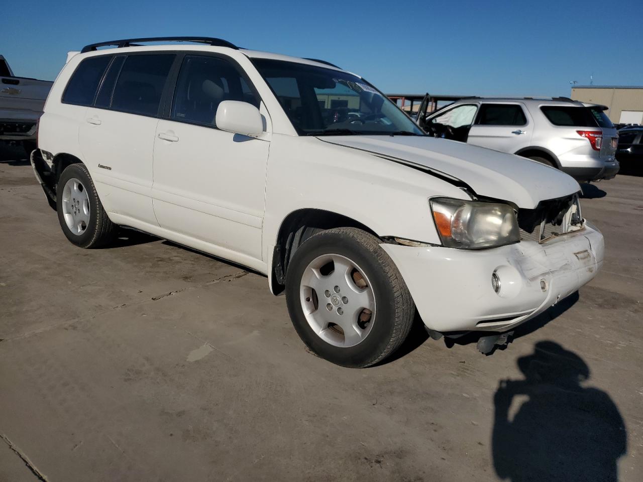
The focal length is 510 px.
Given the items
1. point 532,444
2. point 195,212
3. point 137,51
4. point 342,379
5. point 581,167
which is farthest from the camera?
point 581,167

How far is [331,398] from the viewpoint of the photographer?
2.57 meters

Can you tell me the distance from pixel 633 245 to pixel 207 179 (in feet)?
17.0

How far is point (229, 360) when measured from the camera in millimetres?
2893

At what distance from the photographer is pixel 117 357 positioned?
2.86 m

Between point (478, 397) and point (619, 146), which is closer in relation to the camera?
point (478, 397)

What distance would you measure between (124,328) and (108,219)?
1.61 metres

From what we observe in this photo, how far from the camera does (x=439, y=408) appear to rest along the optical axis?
255cm

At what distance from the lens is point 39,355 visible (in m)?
2.83

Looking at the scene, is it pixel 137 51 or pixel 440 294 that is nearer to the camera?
pixel 440 294

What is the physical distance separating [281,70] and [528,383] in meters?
2.54

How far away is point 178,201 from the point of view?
3619mm

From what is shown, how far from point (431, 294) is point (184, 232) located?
203 cm

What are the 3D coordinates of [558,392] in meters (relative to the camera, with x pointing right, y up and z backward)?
(1.27, -0.81, -2.74)

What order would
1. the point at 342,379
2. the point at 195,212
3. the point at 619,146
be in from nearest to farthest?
the point at 342,379 < the point at 195,212 < the point at 619,146

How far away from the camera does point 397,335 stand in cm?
259

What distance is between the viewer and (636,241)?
6262mm

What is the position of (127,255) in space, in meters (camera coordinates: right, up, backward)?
(-1.77, -0.13, -4.68)

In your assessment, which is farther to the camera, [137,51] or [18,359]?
[137,51]

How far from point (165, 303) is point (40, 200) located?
4.45 meters

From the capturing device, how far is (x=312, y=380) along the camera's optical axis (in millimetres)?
2730

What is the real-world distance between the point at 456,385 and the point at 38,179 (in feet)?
14.7

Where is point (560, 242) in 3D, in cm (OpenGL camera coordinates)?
(135, -1, -289)
